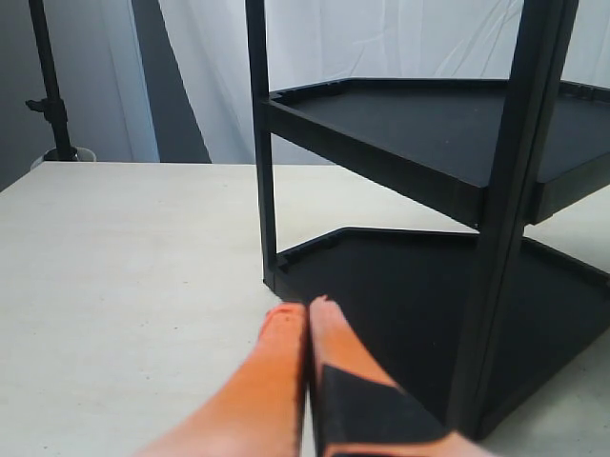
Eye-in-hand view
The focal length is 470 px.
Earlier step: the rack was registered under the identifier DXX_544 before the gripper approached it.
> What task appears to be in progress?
The gripper appears to be positioned near an empty rack, but the specific task cannot be determined from this image.
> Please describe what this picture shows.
The picture shows a pale tabletop with a black multi-level rack on the right, blurred orange and black gripper fingers in the foreground, and a light-coloured backdrop behind.
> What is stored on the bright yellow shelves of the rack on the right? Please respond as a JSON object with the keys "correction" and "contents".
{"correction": "The shelves are black, not bright yellow.", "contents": "No items are visible on the shelves."}
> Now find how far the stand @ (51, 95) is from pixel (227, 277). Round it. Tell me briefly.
My estimate is 23 in.
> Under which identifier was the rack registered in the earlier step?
The rack was registered under the identifier DXX_544.
